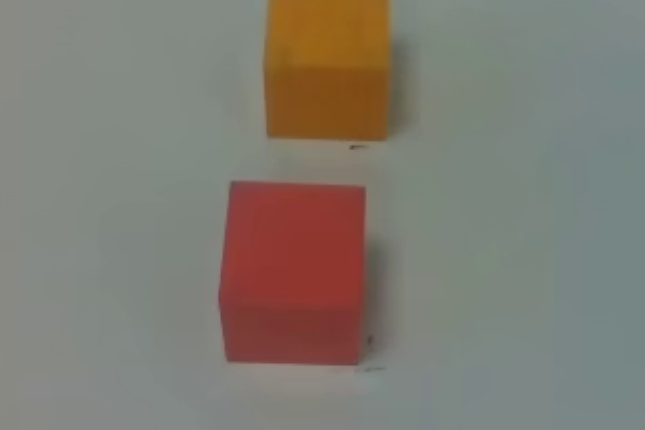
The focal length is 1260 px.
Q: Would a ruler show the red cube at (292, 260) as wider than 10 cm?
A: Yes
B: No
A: B: No
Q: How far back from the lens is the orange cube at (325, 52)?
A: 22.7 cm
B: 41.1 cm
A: B: 41.1 cm
